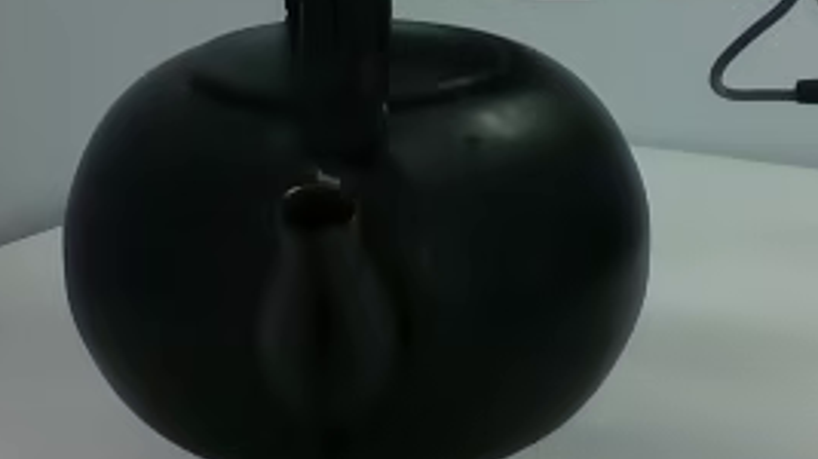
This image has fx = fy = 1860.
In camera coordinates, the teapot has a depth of 35.5 centimetres.
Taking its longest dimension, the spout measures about 4.9 centimetres.
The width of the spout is 2.5 centimetres.
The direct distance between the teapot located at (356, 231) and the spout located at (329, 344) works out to 2.2 centimetres.
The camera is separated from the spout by 35.6 centimetres.
